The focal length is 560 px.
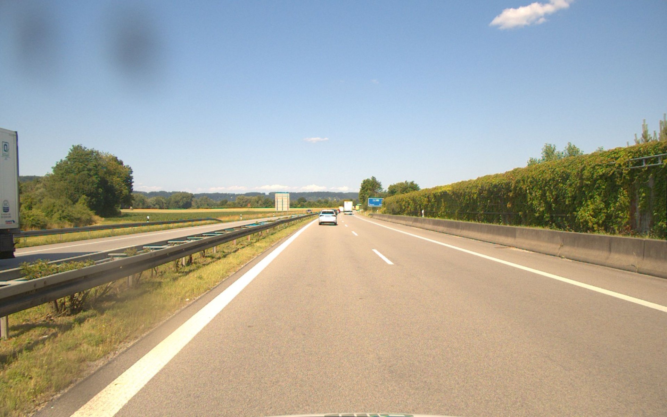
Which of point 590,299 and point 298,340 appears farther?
point 590,299

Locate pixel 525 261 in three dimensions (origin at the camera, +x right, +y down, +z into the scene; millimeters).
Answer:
(5722, 1655, 17186)

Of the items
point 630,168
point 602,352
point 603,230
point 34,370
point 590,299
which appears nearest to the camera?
point 34,370

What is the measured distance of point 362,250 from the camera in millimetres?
20832

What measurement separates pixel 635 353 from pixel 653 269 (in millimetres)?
9150

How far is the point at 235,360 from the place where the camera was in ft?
19.1

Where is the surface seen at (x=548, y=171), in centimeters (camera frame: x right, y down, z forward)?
(927, -142, 2478)

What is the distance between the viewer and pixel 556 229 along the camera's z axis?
20457 mm

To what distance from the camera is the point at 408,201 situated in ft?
228

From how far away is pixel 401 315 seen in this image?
838 centimetres

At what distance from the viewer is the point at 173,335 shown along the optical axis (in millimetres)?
7008

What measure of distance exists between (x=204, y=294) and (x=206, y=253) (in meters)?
6.39

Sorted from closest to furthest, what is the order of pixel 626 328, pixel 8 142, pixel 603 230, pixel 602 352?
1. pixel 602 352
2. pixel 626 328
3. pixel 8 142
4. pixel 603 230

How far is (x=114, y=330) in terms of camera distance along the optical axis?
7.27 meters

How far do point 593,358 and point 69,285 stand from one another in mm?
6164

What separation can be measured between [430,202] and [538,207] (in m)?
28.6

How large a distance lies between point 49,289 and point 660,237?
54.2ft

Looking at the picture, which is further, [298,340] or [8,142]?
[8,142]

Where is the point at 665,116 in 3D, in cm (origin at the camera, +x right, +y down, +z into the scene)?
(1257, -324, 2160)

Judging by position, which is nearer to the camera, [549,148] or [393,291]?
[393,291]

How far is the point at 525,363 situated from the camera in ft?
19.1

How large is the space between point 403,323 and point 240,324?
2268 millimetres

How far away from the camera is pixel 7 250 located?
673 inches
